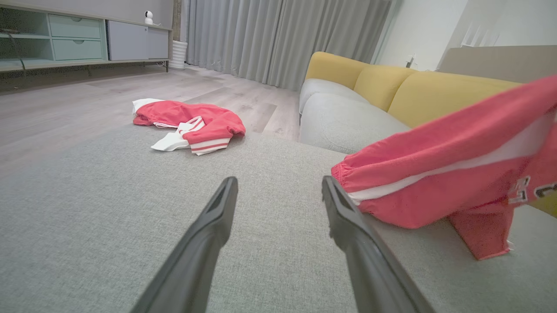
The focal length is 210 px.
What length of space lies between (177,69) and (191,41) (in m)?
0.830

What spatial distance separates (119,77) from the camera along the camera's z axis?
1.992 metres

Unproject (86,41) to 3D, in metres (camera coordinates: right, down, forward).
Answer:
(-1.455, -0.943, 1.513)

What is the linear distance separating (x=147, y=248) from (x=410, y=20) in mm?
3126

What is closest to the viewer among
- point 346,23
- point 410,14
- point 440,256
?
point 440,256

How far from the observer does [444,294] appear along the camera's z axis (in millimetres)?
204

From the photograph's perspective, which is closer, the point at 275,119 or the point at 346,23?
the point at 275,119

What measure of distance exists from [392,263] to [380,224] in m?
0.232

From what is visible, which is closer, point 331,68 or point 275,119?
point 275,119

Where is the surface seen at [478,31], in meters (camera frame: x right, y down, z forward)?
(1.452, -0.990, 1.467)

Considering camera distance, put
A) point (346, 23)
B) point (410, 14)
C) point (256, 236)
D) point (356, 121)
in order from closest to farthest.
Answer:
point (256, 236)
point (356, 121)
point (410, 14)
point (346, 23)

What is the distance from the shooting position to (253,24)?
329.4 centimetres

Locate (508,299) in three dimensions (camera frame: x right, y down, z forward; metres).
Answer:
(0.246, 0.143, 0.212)

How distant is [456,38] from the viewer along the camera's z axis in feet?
4.993

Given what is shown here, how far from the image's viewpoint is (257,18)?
325.3cm

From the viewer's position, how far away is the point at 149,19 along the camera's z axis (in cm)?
226.3

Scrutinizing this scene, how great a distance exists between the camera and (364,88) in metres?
2.237

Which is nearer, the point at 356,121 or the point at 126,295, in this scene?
the point at 126,295

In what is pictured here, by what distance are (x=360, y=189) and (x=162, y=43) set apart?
9.620 feet

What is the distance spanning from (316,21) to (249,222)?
3805 millimetres

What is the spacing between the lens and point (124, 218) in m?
0.204

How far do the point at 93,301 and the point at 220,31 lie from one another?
4.041m

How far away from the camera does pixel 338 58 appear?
2659mm
